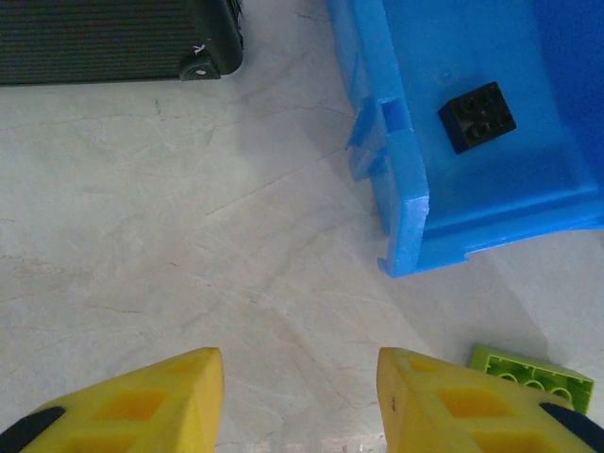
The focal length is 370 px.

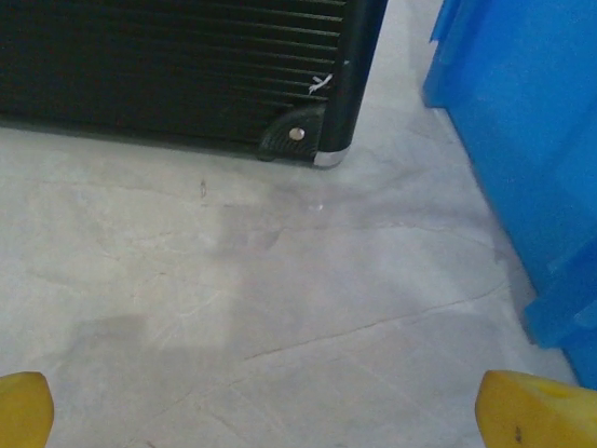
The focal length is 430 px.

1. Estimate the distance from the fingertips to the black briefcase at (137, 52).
12.8 centimeters
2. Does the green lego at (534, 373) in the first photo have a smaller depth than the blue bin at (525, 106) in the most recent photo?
no
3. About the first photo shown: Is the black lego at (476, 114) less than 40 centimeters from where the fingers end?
yes
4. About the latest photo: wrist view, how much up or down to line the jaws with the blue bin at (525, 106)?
up: 4.7 centimeters
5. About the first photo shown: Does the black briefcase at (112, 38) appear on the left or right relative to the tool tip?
left
